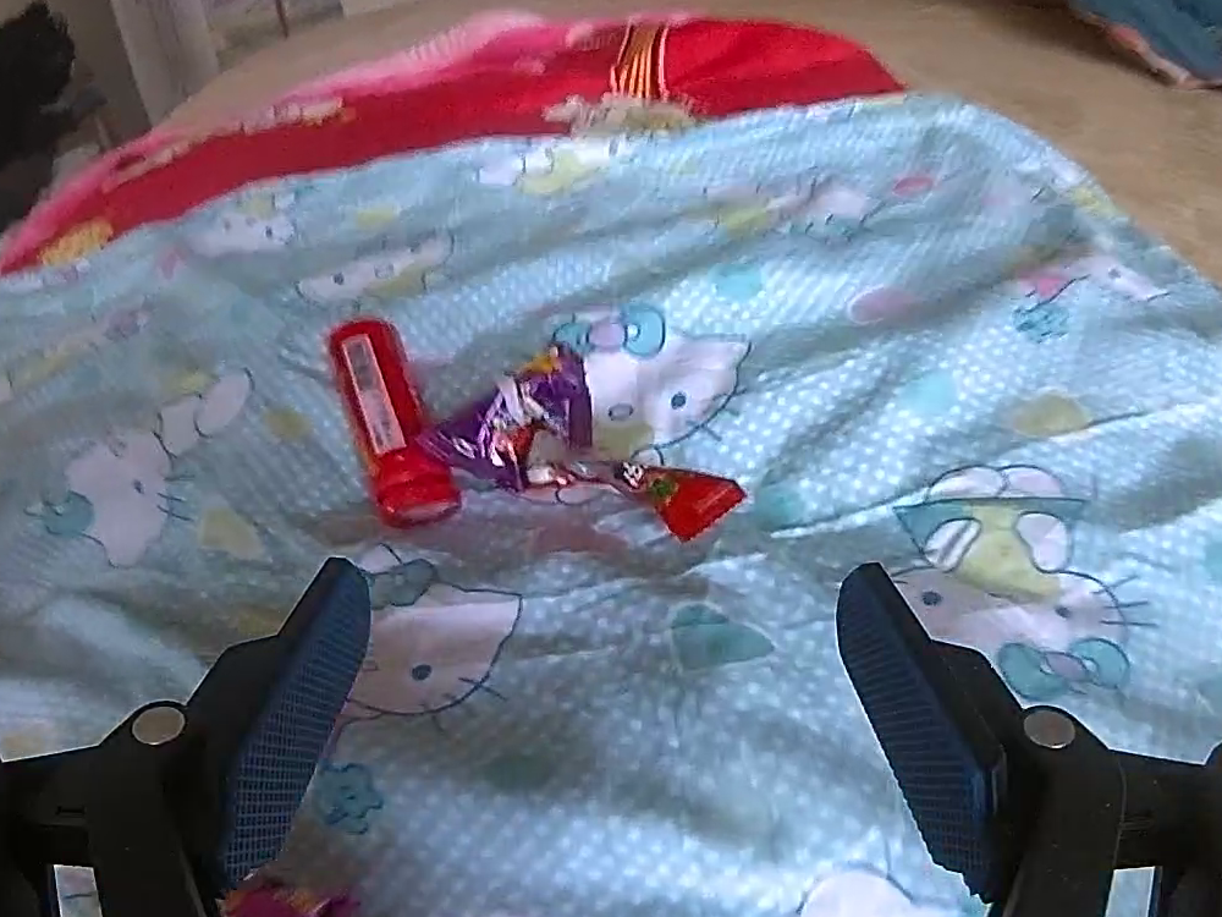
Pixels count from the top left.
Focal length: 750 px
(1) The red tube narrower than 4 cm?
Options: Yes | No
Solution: Yes
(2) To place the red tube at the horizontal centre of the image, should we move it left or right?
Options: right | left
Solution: right
